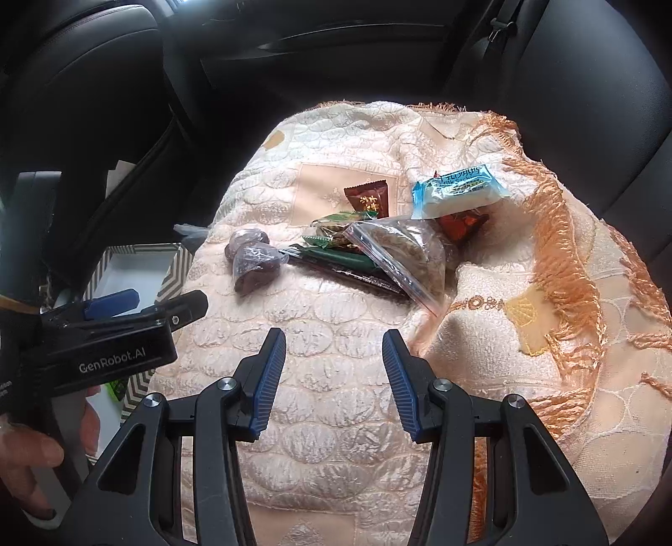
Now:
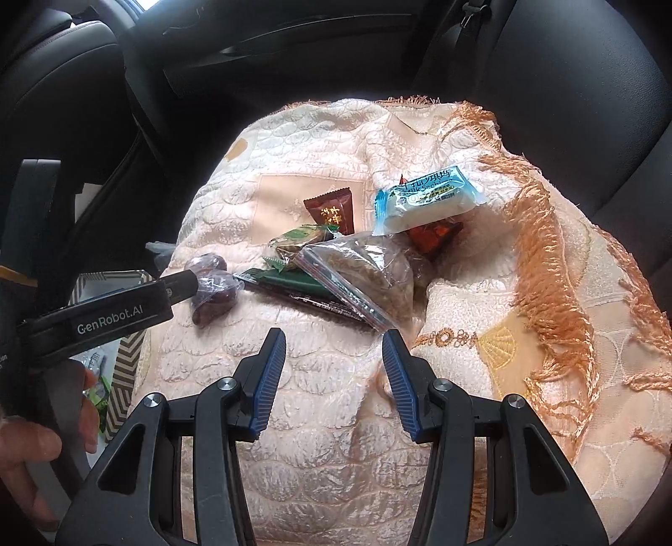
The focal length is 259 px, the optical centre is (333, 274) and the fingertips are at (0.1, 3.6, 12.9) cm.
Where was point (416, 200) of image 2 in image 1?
[451, 191]
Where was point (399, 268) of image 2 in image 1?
[435, 247]
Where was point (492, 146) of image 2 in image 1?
[514, 151]
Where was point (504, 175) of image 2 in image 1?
[525, 176]
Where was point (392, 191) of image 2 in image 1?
[429, 183]
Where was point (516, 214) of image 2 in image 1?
[534, 206]
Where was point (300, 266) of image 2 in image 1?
[350, 239]
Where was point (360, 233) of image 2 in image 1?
[401, 216]
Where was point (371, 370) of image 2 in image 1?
[409, 334]
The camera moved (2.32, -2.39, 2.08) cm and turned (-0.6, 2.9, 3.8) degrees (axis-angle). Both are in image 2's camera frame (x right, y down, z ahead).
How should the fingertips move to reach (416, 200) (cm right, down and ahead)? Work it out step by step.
Match in image 1: (451, 191)
Lens distortion: too large to triangulate
Depth ≈ 17.3 cm
Right of the camera ≈ 6.0 cm
Down from the camera ≈ -5.3 cm
From the fingertips = (right, down, depth) − fingertips = (6.0, -5.3, 17.3) − (0.1, 3.6, 12.9) = (5.9, -8.9, 4.4) cm
Is that point where the fingertips would close? no
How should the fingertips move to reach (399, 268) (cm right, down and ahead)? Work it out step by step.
Match in image 1: (435, 247)
Lens distortion: too large to triangulate
Depth ≈ 17.0 cm
Right of the camera ≈ 4.5 cm
Down from the camera ≈ -0.4 cm
From the fingertips = (right, down, depth) − fingertips = (4.5, -0.4, 17.0) − (0.1, 3.6, 12.9) = (4.4, -4.0, 4.1) cm
Is that point where the fingertips would close? no
